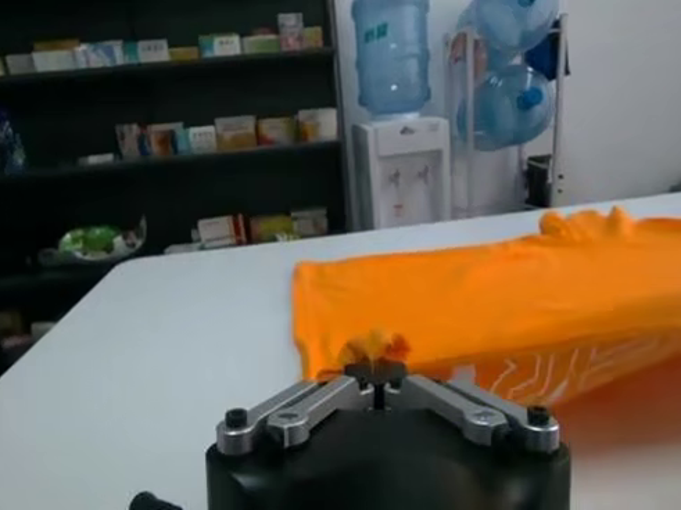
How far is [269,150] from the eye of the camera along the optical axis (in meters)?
1.65

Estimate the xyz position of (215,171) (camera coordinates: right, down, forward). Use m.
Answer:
(-0.512, -0.344, 1.885)

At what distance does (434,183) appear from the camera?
5.448 feet

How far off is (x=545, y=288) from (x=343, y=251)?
0.27 meters

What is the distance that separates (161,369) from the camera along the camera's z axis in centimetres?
39.8

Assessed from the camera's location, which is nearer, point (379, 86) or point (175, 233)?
point (379, 86)

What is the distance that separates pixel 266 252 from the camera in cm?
66.1

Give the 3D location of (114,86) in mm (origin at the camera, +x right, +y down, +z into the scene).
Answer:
(-863, -643, 1754)

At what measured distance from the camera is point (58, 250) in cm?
167.9

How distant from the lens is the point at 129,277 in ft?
2.05

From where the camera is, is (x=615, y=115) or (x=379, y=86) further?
(x=615, y=115)

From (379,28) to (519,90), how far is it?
0.53m

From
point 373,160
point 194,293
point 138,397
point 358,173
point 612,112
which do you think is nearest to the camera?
point 138,397

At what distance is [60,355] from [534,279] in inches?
18.93

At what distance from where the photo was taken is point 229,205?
193.7 cm

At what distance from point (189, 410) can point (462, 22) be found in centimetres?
171.3

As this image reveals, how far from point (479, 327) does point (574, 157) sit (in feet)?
6.58

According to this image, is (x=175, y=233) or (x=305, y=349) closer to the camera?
(x=305, y=349)

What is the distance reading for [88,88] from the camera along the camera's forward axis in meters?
1.75

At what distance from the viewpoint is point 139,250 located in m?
1.87

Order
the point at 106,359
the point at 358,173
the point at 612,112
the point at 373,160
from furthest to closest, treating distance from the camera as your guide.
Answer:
the point at 612,112
the point at 358,173
the point at 373,160
the point at 106,359

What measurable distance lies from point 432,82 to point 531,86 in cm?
43.1

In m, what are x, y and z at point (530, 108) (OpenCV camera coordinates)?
(0.633, -0.487, 1.500)
